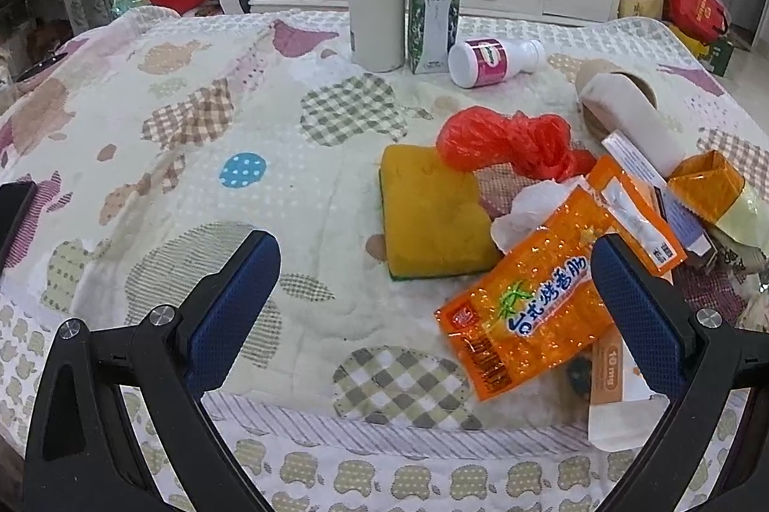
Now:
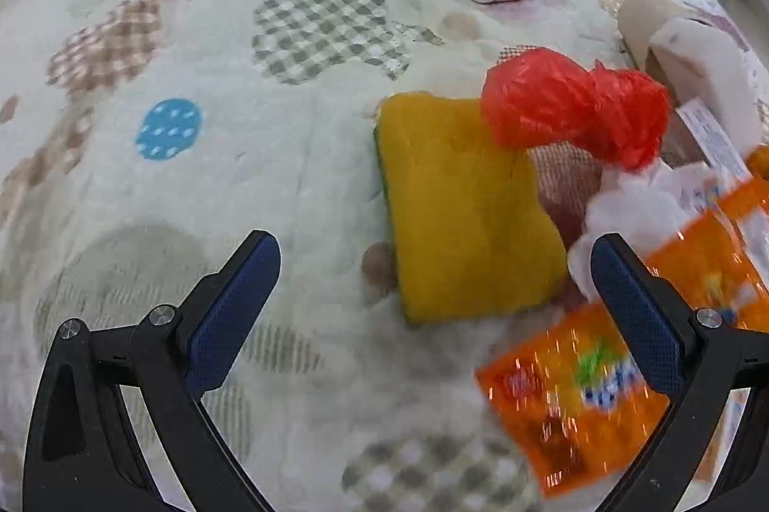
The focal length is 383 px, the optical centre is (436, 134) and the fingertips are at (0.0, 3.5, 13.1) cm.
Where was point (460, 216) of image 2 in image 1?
[426, 214]
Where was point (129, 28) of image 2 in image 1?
[210, 106]
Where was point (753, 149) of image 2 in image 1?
[678, 163]
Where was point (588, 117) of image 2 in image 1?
[506, 145]
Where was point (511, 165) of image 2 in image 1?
[461, 181]
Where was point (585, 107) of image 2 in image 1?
[502, 139]
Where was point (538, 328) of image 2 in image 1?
[478, 281]
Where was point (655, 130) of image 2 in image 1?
[559, 150]
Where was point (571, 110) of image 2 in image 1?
[493, 141]
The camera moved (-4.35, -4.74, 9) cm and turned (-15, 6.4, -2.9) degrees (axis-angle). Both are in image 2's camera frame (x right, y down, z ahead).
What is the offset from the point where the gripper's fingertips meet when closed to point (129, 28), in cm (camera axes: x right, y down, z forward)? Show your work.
In image 1: (210, 106)
Lens distortion: too large to triangulate
Depth by eye ~ 18.8 cm
Right of the camera ~ -20.7 cm
Down from the camera ~ -7.2 cm
Offset = (right, down, depth) - fingertips = (-20.7, -7.2, 18.8) - (0.0, 3.5, 13.1) = (-20.7, -10.7, 5.7) cm
Is that point where the fingertips would close? no
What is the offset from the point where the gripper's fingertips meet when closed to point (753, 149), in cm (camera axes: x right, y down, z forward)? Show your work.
In image 1: (678, 163)
Lens distortion: too large to triangulate
Depth by eye ~ 18.1 cm
Right of the camera ~ 20.3 cm
Down from the camera ~ 0.9 cm
Offset = (right, down, depth) - fingertips = (20.3, 0.9, 18.1) - (0.0, 3.5, 13.1) = (20.3, -2.6, 5.0) cm
Is that point where the fingertips would close? no
